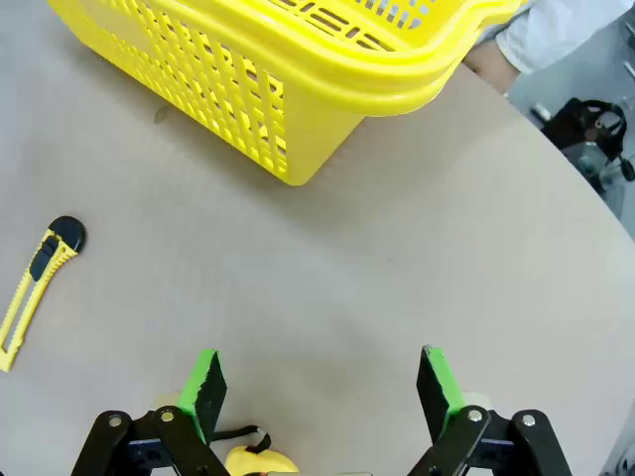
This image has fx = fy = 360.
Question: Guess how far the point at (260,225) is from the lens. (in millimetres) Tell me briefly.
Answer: The z-distance from the camera to the point at (260,225) is 264 mm.

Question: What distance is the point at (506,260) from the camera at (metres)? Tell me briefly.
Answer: The estimated depth of the point at (506,260) from the camera is 0.259 m.

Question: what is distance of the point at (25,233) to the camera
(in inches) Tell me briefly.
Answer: The distance between the lens and the point at (25,233) is 10.4 in.

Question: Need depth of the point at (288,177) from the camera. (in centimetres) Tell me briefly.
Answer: From where the picture was taken, the point at (288,177) is about 24.6 cm away.

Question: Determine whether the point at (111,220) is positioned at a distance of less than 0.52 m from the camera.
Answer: yes

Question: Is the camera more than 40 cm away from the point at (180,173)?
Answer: no

